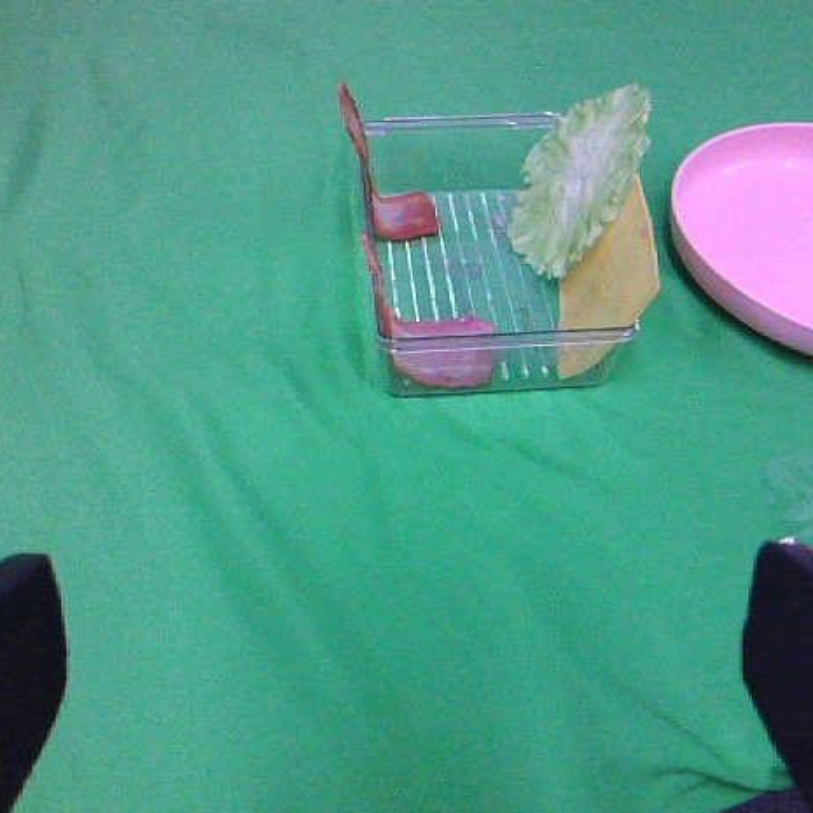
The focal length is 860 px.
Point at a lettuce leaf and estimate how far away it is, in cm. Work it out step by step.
Position in the image: (583, 173)
Edges: (517, 252), (647, 93)
Apparent size = √((647 - 517)² + (252 - 93)²) = 205 px
Physical size ≈ 11.6 cm
Depth = focal length × physical size / apparent size = 860 × 11.6 / 205 = 48.7 cm
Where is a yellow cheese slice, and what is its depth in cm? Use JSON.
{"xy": [621, 278], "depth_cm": 44.8}
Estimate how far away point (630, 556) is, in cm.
40.3
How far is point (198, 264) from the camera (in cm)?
51.8
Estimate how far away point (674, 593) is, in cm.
39.3
